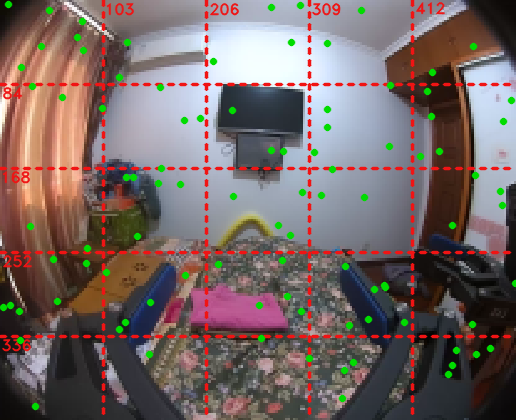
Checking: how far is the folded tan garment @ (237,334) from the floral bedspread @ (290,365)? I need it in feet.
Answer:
They're about 0.5 ft apart.
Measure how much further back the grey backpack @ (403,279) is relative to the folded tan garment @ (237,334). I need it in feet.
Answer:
2.9 ft, approximately.
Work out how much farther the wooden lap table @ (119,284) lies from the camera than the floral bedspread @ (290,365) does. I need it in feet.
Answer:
The wooden lap table @ (119,284) is 1.0 ft farther back.
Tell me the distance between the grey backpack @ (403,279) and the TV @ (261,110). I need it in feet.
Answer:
~6.3 ft
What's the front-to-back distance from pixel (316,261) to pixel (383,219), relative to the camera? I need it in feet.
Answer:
I'd say 3.3 ft.
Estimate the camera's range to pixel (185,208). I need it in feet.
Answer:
Somewhere near 5.7 ft.
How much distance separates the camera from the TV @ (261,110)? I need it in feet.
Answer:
I'd say 5.1 ft.
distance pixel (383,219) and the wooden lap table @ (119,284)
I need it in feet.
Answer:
That's roughly 7.6 ft.
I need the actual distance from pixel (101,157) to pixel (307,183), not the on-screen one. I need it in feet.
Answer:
Around 7.0 ft, point to point.
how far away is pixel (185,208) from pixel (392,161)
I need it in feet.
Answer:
Looks like 7.2 ft.
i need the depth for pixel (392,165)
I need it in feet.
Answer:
Looks like 5.8 ft.
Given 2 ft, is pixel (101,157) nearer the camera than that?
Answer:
Nope
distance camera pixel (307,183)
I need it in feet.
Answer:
I'd estimate 5.7 ft.
